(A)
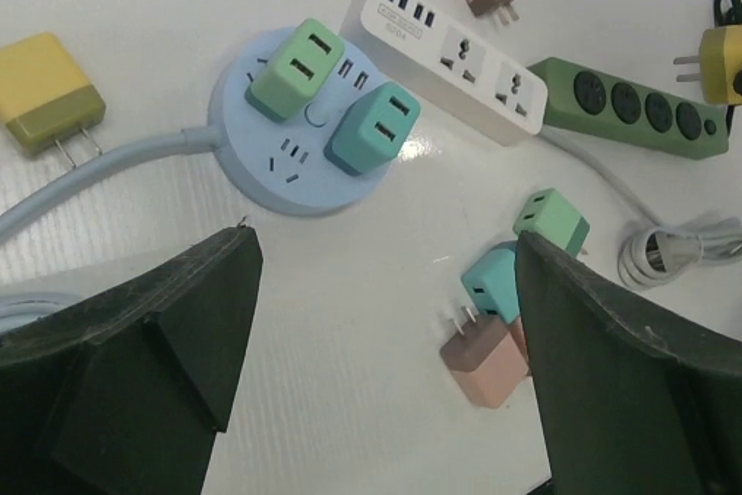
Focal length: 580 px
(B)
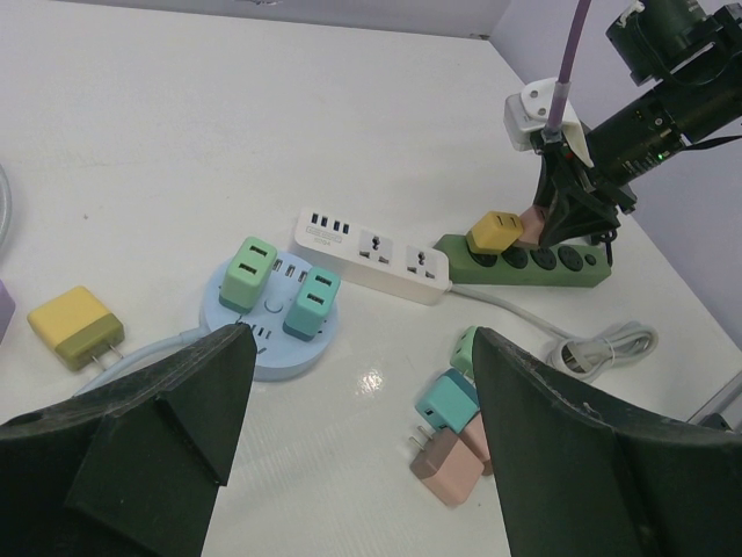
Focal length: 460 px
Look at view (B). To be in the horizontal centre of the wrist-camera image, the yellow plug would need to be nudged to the left.
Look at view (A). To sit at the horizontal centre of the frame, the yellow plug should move left.
